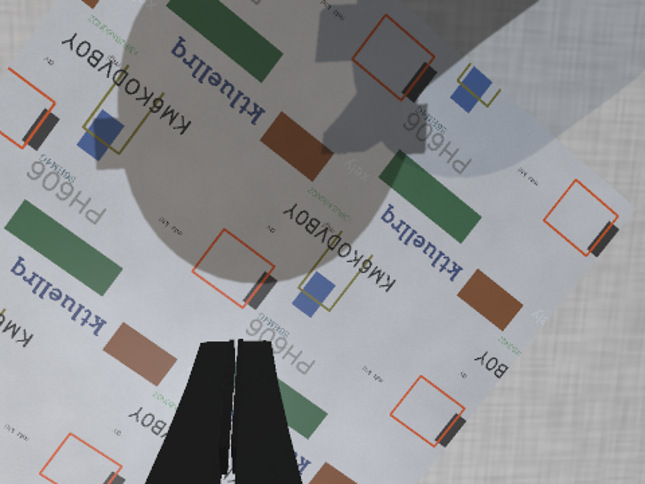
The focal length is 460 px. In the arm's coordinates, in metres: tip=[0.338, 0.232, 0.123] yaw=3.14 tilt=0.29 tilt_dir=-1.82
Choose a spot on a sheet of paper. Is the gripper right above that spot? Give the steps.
Sheet of paper: pixel (211, 229)
Where the gripper would land: (232, 282)
Offset right in the picture ≈ -0.007 m
Offset up in the picture ≈ 0.019 m
Picture right, in the arm's axes = (cos(yaw), sin(yaw)) = (cos(3.14), sin(3.14)) = (-1.000, 0.002)
Picture up, in the arm's axes = (-sin(yaw), cos(yaw)) = (-0.002, -1.000)
Move = offset right × picture right + offset up × picture up = -0.007 × (-1.000, 0.002) + 0.019 × (-0.002, -1.000) = (0.007, -0.019) m
Target = tip + move = (0.338, 0.232) + (0.007, -0.019) = (0.345, 0.213) m
Distance to move = √(0.007² + (-0.019)²) = 0.02025 m
Lined up (within 0.02 m)? 0.02025 ≥ 0.02, so no
